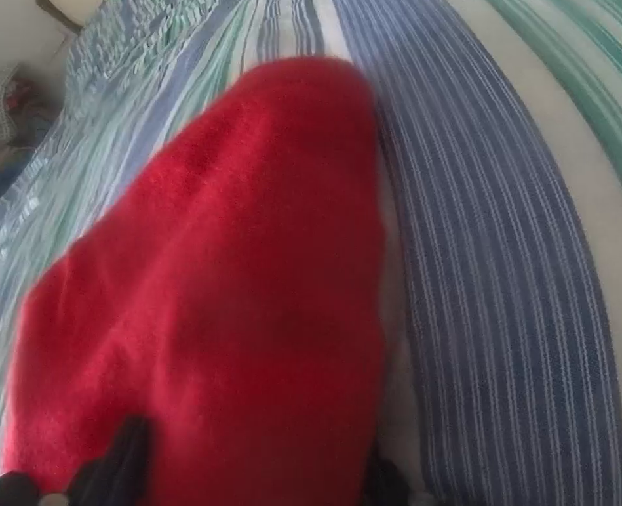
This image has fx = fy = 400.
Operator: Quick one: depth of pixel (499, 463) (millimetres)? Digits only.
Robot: 66
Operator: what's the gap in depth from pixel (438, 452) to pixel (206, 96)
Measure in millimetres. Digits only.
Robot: 178
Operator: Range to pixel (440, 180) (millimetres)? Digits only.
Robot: 109
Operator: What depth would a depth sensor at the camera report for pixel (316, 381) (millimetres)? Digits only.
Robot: 86
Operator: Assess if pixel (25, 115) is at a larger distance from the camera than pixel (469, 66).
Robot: yes
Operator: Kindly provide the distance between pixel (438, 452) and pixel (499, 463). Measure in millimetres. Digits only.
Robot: 14
